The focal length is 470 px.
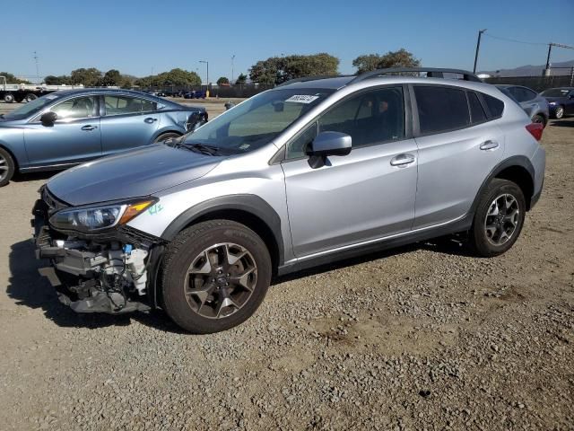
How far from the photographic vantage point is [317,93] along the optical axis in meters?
3.90

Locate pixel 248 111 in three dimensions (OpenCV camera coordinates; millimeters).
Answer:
(-361, -982, 4500)

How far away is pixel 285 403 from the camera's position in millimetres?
2625

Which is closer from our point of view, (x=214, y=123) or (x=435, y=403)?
(x=435, y=403)

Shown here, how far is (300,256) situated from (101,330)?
60.3 inches

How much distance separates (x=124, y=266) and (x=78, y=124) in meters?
6.05

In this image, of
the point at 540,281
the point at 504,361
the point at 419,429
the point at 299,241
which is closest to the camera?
the point at 419,429

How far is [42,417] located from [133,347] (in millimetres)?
736

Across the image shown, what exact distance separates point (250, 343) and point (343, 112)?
1910mm

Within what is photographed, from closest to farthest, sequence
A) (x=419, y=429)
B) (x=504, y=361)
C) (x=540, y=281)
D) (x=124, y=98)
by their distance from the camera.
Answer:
(x=419, y=429) → (x=504, y=361) → (x=540, y=281) → (x=124, y=98)

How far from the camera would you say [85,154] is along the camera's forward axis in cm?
828

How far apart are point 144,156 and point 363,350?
228cm

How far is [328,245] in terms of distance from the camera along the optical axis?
372cm

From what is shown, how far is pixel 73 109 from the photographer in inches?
325

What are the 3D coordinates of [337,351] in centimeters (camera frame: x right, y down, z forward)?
(33, 90, 313)

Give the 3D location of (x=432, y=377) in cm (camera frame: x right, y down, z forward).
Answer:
(87, 97, 284)

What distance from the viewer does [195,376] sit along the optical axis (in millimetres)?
2865

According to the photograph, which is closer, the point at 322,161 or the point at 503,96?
the point at 322,161

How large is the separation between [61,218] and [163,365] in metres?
1.16

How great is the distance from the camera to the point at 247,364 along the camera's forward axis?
3000 millimetres

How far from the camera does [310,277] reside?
14.1 ft

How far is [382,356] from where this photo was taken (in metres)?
3.07

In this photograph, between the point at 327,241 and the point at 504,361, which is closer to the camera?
the point at 504,361
